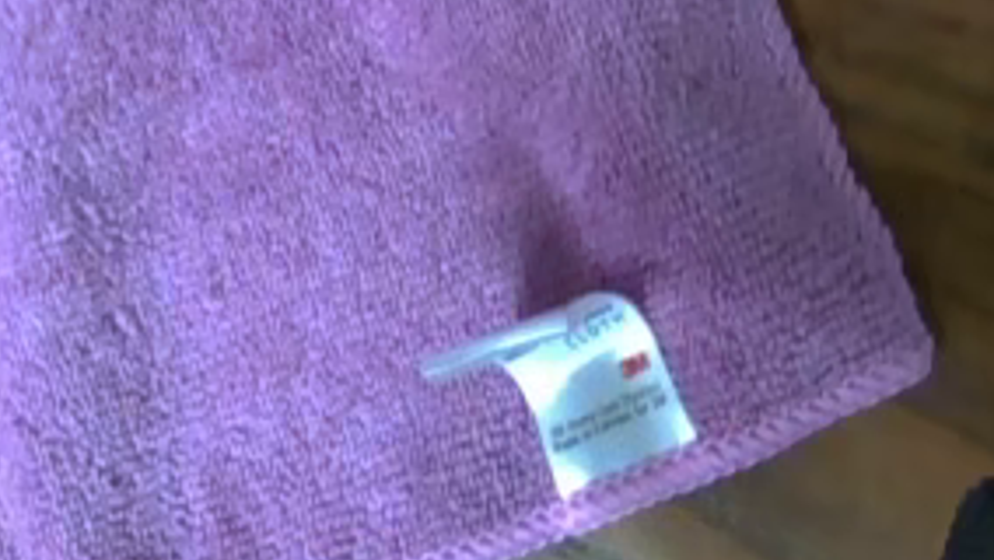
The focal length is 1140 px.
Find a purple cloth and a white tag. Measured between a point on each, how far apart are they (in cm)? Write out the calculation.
Purple cloth: pixel (124, 33), depth ≈ 18.2 cm
White tag: pixel (582, 358), depth ≈ 15.1 cm
Gap across the image ≈ 8.2 cm
Depth gap = 18.2 − 15.1 = 3.1 cm
Straight-line distance = √(gap across the image² + depth gap²) = √(8.2² + 3.1²) = 8.8 cm
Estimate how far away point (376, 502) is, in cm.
15.9
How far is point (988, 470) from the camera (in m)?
0.135
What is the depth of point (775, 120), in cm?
14.7
